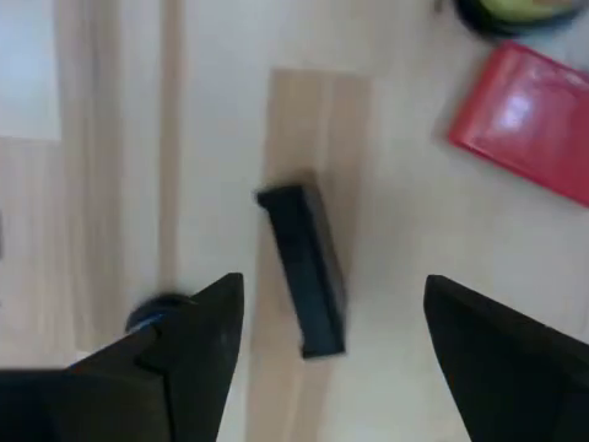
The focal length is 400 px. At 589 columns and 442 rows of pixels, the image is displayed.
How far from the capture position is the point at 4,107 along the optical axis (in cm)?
16.5

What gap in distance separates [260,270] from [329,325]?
0.152ft

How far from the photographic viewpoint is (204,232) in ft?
0.546

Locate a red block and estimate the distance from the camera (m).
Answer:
(568, 129), 0.122 m

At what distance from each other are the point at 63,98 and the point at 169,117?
0.151 feet

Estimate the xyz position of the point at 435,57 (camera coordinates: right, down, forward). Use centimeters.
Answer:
(4.8, -5.6, 13.6)

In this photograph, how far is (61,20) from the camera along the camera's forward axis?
0.500ft

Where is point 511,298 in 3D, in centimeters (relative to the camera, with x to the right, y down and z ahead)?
(8.5, 3.0, 15.4)

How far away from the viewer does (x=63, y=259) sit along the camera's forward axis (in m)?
0.180

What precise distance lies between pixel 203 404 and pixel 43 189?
14.2 centimetres

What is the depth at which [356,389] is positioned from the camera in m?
0.175

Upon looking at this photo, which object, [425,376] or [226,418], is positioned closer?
[425,376]

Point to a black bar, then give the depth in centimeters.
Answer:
(306, 286), 12.9 centimeters

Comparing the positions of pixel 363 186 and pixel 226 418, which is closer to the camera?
pixel 363 186

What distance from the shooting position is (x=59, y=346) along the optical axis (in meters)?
0.194

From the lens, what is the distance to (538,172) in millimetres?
126

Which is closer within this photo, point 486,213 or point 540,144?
point 540,144

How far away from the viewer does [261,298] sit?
170 millimetres

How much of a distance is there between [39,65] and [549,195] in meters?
0.201
